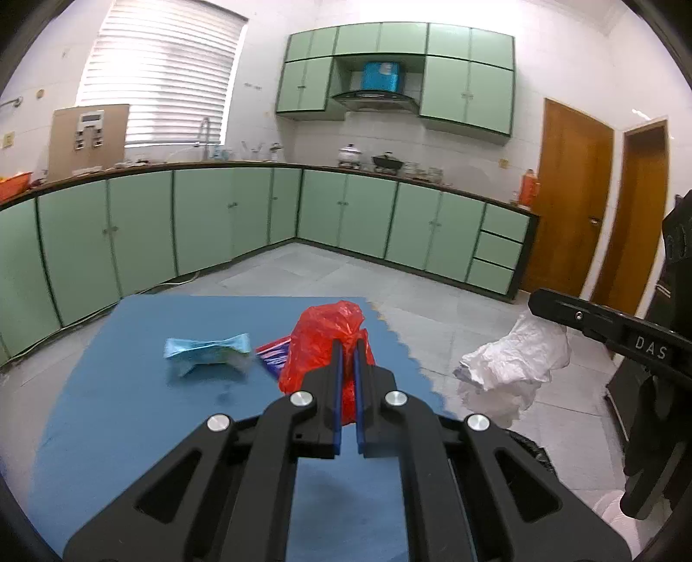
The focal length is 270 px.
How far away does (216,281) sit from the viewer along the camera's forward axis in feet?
5.339

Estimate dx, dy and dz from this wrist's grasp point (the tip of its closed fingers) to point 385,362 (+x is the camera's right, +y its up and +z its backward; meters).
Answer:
(0.055, -0.081, -0.251)

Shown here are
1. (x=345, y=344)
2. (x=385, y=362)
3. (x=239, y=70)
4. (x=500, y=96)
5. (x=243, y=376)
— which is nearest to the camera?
(x=345, y=344)

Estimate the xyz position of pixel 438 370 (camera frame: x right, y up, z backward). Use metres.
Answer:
(0.417, -0.402, -1.139)

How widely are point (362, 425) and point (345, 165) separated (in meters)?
2.591

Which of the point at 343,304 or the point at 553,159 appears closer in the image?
the point at 343,304

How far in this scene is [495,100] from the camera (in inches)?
59.33

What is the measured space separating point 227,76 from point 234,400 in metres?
2.575

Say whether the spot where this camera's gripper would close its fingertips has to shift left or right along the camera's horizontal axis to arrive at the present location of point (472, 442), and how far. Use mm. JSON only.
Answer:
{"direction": "right", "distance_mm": 33}

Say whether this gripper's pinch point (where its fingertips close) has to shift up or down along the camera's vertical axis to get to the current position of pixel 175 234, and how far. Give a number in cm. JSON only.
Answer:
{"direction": "up", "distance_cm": 33.7}

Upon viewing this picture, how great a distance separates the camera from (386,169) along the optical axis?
2.249 metres

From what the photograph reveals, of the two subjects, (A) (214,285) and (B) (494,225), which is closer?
(A) (214,285)

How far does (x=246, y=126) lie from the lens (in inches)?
82.69

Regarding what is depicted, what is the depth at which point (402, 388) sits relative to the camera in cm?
33.4

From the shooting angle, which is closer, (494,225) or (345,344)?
(345,344)

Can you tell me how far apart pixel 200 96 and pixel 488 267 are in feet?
9.015

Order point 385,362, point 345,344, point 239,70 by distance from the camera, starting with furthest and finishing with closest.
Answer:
point 239,70 > point 385,362 > point 345,344

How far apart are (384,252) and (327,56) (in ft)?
6.796

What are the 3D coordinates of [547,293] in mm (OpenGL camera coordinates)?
(126, -6, -134)

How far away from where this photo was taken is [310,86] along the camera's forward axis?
2.099 metres

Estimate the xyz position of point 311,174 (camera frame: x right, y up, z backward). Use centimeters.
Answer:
(-34.7, 102.5, -231.6)

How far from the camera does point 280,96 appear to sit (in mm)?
2258

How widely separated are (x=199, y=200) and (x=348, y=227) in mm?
1304

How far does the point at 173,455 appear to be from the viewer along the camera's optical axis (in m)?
0.048

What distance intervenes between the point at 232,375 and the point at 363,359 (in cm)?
28.4

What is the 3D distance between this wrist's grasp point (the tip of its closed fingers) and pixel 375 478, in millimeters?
180

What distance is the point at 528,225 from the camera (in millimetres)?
1664
